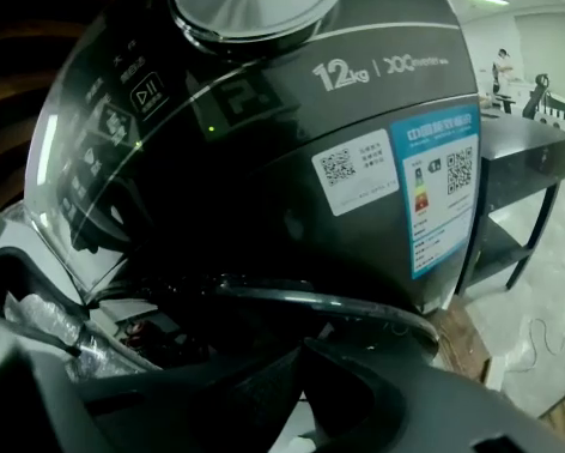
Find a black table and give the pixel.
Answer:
[520,163]

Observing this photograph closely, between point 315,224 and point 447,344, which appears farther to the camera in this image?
point 447,344

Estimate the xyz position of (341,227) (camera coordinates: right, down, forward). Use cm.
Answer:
(3.2, 0.0, 9.6)

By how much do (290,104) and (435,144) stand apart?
3.11 inches

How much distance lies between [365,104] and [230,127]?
58mm

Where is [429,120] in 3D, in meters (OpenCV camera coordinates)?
(0.073, -0.058, 0.071)

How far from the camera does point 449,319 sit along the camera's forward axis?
0.43m

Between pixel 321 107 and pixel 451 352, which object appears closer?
pixel 321 107

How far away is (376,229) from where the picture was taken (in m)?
0.10

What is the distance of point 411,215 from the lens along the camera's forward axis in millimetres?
95

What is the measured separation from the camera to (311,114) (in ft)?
0.23

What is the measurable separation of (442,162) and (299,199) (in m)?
0.09

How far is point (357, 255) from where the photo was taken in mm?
106

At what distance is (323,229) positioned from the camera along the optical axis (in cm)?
9.6

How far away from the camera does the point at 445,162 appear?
0.08 m

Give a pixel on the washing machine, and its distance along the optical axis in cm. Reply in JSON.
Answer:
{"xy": [279, 130], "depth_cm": 7.4}

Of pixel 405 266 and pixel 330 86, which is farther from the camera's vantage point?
pixel 405 266

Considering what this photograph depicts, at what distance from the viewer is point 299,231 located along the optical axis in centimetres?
9.6
